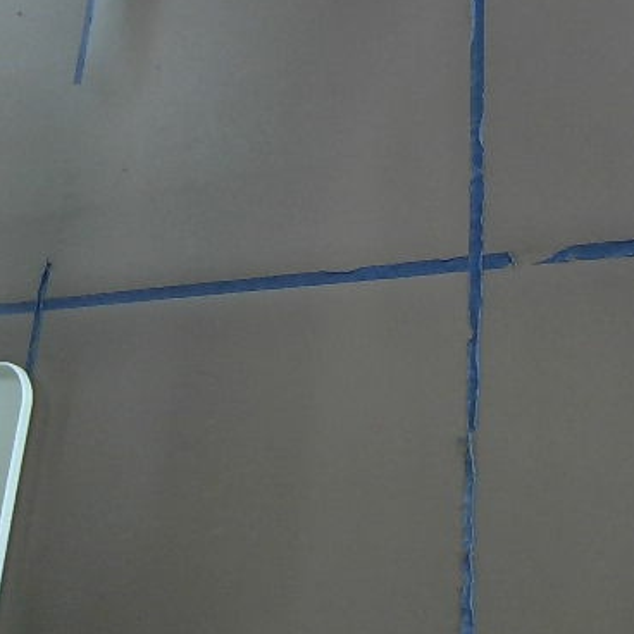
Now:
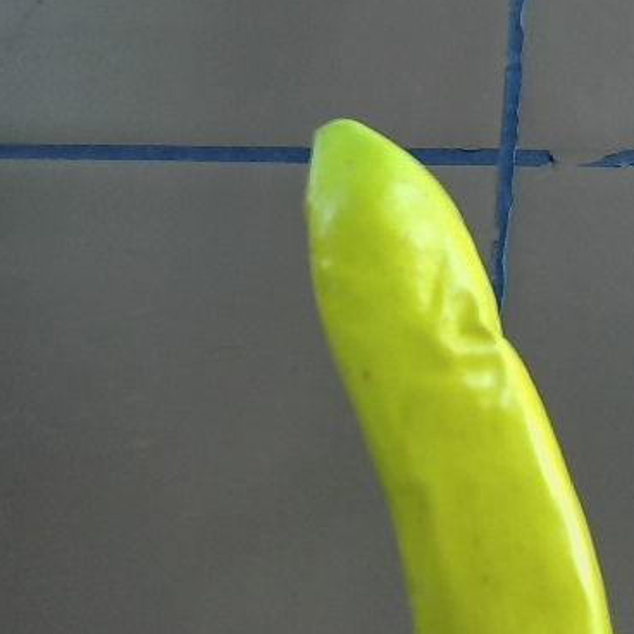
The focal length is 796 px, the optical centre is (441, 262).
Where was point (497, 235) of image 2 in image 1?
[471, 334]
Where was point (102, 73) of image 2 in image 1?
[171, 225]
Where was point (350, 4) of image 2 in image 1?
[345, 141]
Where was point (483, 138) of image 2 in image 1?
[455, 248]
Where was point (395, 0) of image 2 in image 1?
[379, 133]
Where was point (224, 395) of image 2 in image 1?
[275, 487]
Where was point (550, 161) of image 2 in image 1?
[510, 262]
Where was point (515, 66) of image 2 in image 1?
[478, 178]
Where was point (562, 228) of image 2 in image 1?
[523, 322]
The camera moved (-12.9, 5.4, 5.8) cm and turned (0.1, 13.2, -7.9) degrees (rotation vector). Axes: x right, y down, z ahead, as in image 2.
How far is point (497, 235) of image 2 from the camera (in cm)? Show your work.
Match in image 1: (471, 334)
Lens distortion: small
Corrected for the turn = (471, 334) rotated by (-0.1, -13.2, 7.9) degrees = (276, 327)
Disparity in x = 276 - 497 = -221 px
Pixels from centre = 276 - 441 = -165 px
Depth = (focal length * move right - pixels from centre * move ahead) / disparity = (796 * (-12.9) - (-165) * 5.8) / (-221) = (-10268.4 - (-957)) / (-221) = -9311.4 / (-221) = 42.1 cm
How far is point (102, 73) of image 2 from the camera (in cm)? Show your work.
Match in image 1: (171, 225)
Lens distortion: small
Corrected for the turn = (171, 225) rotated by (-0.1, -13.2, 7.9) degrees = (-46, 168)
Disparity in x = -46 - 102 = -148 px
Pixels from centre = -46 - 441 = -487 px
Depth = (focal length * move right - pixels from centre * move ahead) / disparity = (796 * (-12.9) - (-487) * 5.8) / (-148) = (-10268.4 - (-2824.6)) / (-148) = -7443.8 / (-148) = 50.3 cm
